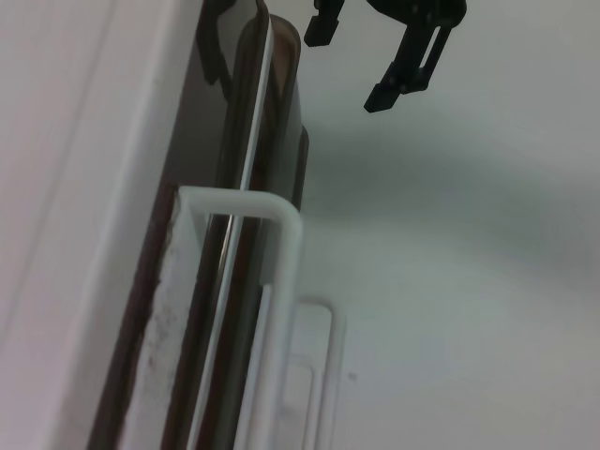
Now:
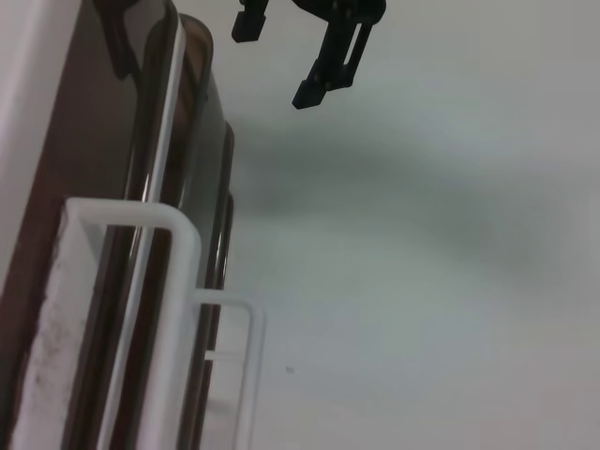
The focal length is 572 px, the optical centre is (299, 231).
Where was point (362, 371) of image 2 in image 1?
[434, 381]
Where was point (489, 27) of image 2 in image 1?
[564, 32]
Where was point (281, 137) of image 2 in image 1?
[350, 144]
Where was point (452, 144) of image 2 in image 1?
[526, 151]
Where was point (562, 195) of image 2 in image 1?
out of view
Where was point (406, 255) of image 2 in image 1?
[479, 263]
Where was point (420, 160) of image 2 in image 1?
[493, 167]
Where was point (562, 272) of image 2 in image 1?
out of view
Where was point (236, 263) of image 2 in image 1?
[306, 269]
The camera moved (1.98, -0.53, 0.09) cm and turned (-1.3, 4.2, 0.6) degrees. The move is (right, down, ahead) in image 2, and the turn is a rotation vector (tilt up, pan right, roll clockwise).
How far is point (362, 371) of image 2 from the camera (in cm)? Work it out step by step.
Match in image 1: (434, 381)
Lens distortion: small
Corrected for the turn = (434, 381) rotated by (1.3, -4.2, -0.6) degrees = (391, 364)
Parallax in x = 391 - 362 = 29 px
Pixels from centre = 391 - 299 = 92 px
Depth = (focal length * move right - pixels from centre * move ahead) / parallax = (572 * 1.98 - 92 * 0.09) / 29 = (1132.56 - 8.28) / 29 = 1124.28 / 29 = 38.8 cm
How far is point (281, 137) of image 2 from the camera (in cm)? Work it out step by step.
Match in image 1: (350, 144)
Lens distortion: small
Corrected for the turn = (350, 144) rotated by (1.3, -4.2, -0.6) degrees = (307, 131)
Parallax in x = 307 - 281 = 26 px
Pixels from centre = 307 - 299 = 8 px
Depth = (focal length * move right - pixels from centre * move ahead) / parallax = (572 * 1.98 - 8 * 0.09) / 26 = (1132.56 - 0.72) / 26 = 1131.84 / 26 = 43.5 cm
